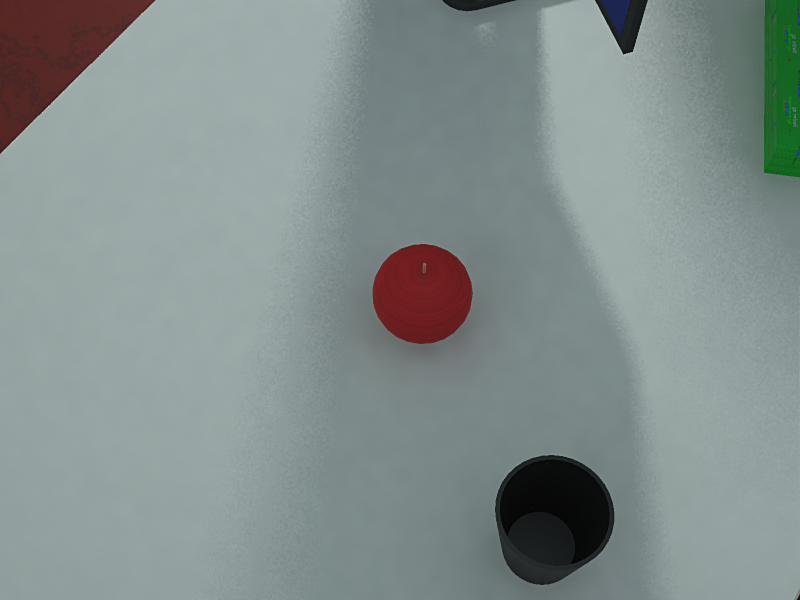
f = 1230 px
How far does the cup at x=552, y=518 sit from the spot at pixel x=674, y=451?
10.6 cm
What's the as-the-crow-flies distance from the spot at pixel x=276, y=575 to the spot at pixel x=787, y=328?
42.6 cm
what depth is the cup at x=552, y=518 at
85.9 cm
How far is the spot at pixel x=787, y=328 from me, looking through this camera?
93.6 cm
